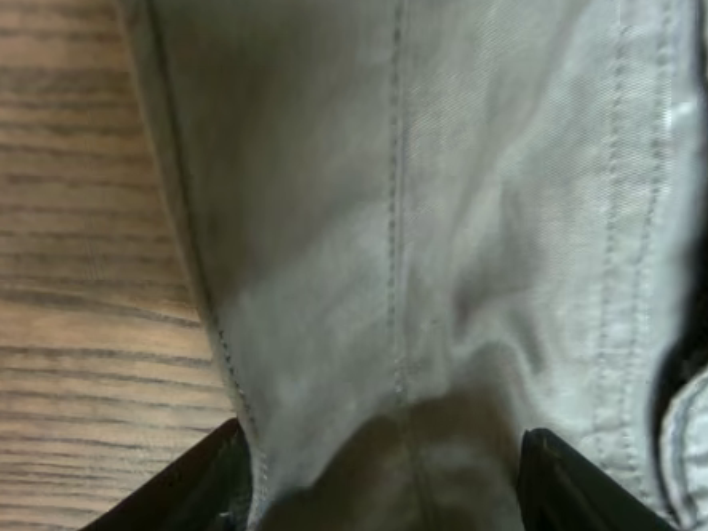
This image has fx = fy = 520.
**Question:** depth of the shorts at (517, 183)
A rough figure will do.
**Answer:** Approx. 104 mm.

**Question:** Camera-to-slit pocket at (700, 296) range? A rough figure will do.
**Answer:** Approx. 112 mm.

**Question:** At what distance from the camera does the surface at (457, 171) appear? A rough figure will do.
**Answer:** Approx. 103 mm.

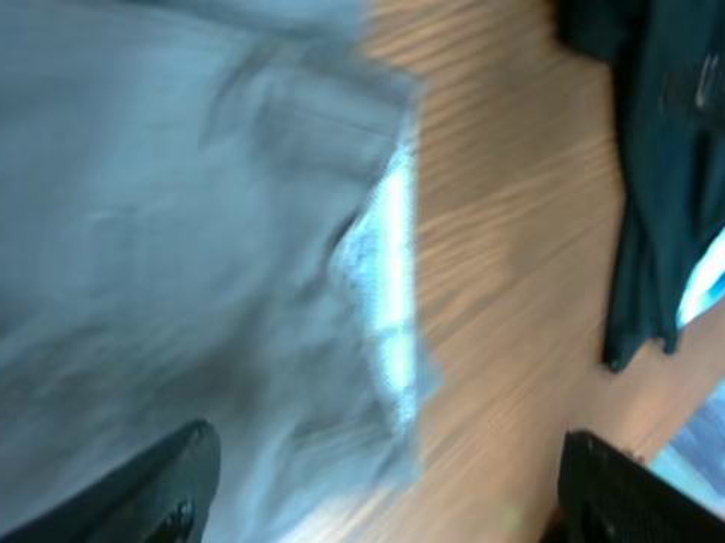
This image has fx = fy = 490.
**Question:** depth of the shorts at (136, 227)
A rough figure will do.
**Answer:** Approx. 216 mm.

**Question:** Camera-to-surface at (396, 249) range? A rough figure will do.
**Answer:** Approx. 292 mm.

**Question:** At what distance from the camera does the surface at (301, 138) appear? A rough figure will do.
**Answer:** Approx. 247 mm.

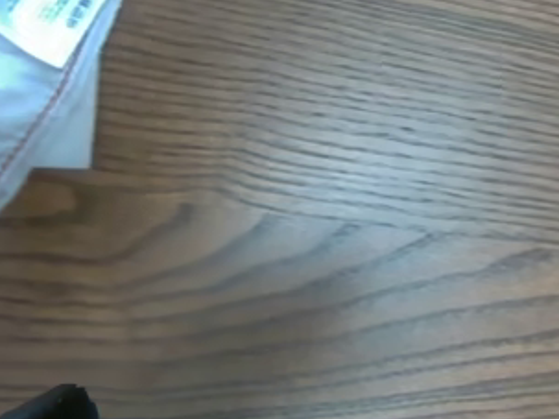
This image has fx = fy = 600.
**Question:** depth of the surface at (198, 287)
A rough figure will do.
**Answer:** Approx. 230 mm.

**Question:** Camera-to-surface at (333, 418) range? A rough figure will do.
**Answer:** Approx. 234 mm.

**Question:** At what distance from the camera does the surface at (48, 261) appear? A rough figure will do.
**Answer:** Approx. 227 mm.

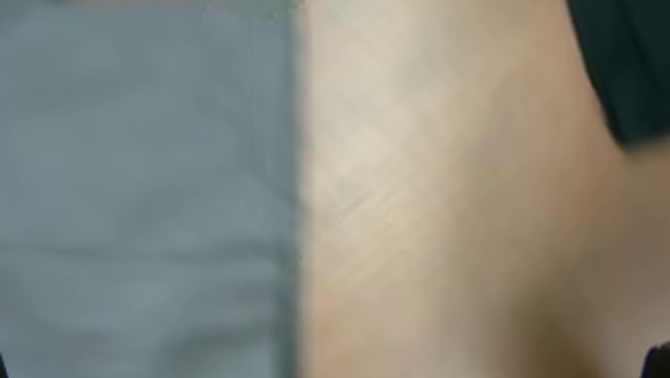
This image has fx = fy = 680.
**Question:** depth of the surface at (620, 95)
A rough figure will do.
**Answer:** Approx. 368 mm.

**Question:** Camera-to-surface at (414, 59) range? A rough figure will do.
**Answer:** Approx. 384 mm.

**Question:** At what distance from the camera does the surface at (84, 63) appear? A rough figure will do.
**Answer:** Approx. 415 mm.

